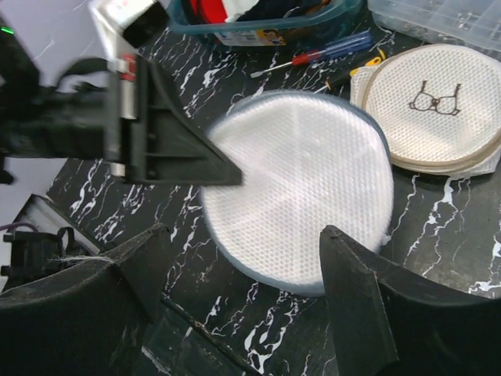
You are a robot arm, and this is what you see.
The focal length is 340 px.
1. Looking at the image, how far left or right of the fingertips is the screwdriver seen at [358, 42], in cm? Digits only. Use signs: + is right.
16
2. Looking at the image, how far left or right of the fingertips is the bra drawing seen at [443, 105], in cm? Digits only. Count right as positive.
22
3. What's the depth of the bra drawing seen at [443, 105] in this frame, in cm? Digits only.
39
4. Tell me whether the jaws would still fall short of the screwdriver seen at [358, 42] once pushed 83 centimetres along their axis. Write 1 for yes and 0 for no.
0
